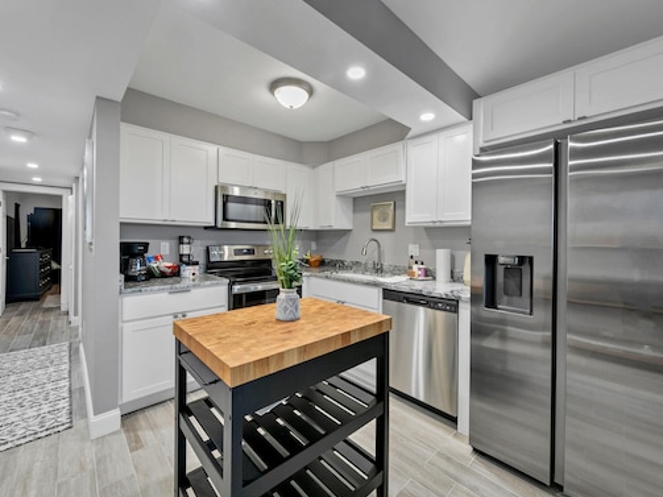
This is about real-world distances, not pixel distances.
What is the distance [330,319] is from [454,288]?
4.73 ft

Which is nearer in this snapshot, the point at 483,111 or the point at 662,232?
the point at 662,232

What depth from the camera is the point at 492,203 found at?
197cm

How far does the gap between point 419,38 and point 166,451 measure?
3034 millimetres

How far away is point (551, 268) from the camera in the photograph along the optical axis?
1.74 m

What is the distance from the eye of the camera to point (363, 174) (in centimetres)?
348

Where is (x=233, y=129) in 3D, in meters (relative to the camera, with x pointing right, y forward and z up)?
(-1.10, 3.57, 1.34)

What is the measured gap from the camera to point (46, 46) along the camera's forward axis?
161 centimetres

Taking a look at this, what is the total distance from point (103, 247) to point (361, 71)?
2.02m

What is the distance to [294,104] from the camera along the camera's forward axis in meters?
2.69

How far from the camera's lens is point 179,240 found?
3.25m

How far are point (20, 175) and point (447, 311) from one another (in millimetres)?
6048

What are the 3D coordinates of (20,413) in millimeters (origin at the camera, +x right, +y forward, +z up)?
(-2404, 2362, -1274)

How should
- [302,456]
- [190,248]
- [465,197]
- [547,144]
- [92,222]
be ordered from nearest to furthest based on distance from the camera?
1. [302,456]
2. [547,144]
3. [92,222]
4. [465,197]
5. [190,248]

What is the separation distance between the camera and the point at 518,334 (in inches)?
72.4

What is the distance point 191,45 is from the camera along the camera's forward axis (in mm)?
2137

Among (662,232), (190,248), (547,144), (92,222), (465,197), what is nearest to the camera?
(662,232)

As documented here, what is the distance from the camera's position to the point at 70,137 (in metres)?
2.91

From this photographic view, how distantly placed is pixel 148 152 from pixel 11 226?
6.30 metres

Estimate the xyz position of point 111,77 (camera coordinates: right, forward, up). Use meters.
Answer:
(-1.32, 1.89, 1.02)

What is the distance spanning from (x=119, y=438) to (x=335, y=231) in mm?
3025

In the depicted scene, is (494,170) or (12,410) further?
(12,410)

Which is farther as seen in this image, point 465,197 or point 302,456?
point 465,197
